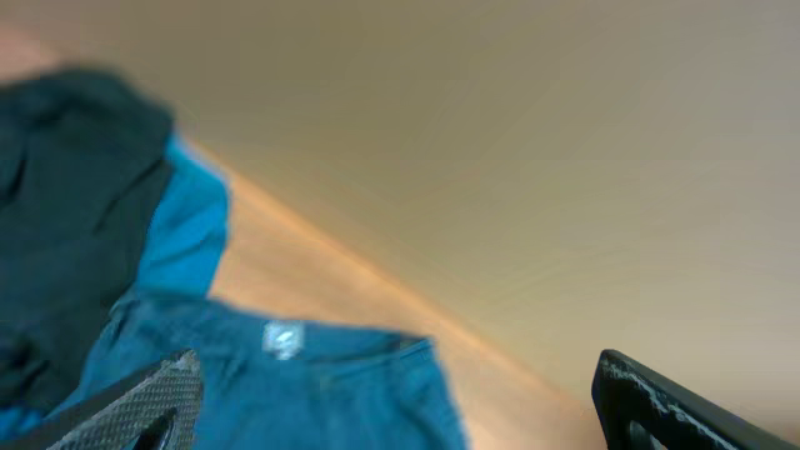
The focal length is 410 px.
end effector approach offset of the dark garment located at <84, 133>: 0.32 m
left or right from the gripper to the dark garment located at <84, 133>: left
